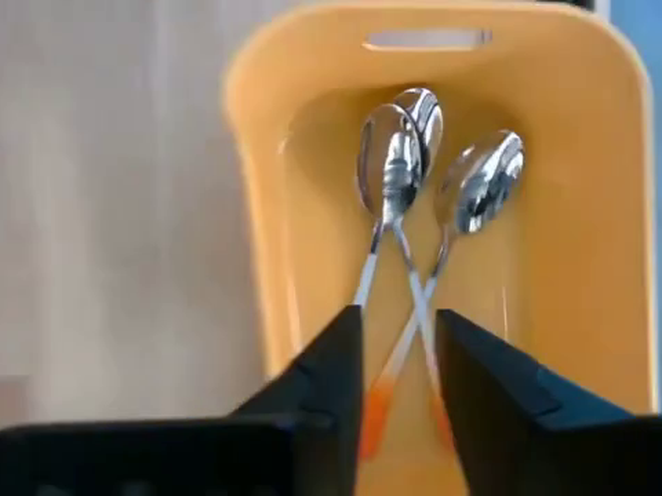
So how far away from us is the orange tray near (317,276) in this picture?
It's 211mm away.
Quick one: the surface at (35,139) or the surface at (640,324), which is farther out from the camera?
The surface at (35,139) sits farther back.
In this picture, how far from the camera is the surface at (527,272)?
Around 217mm.
